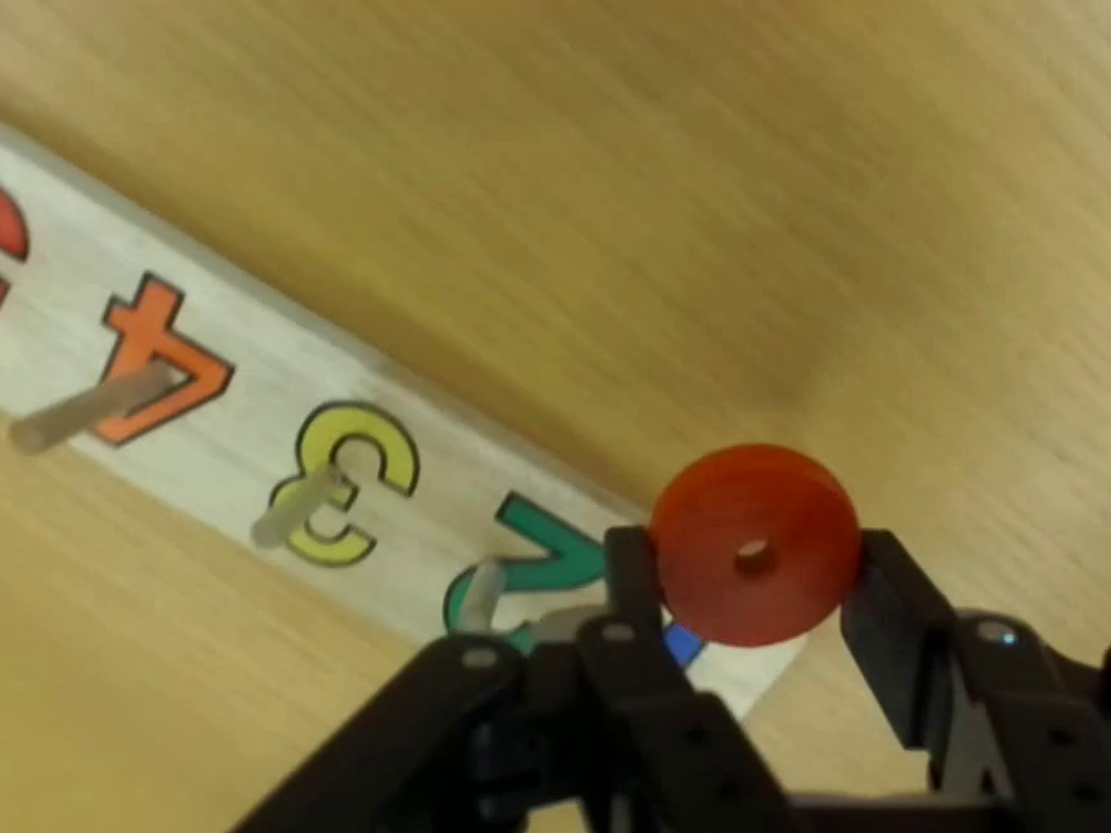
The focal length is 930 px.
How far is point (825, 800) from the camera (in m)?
0.098
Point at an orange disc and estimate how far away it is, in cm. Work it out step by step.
Position in the image: (751, 528)
Endpoints: (733, 448), (781, 640)
Size in pixels = √((781 − 733)² + (640 − 448)²) = 198 px
Real size ≈ 3.5 cm
Depth = focal length × real size / size in pixels = 930 × 3.5 / 198 = 16.4 cm
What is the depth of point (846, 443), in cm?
19.8
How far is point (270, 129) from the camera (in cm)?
18.6
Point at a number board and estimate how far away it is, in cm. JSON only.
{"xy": [115, 296], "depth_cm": 19.0}
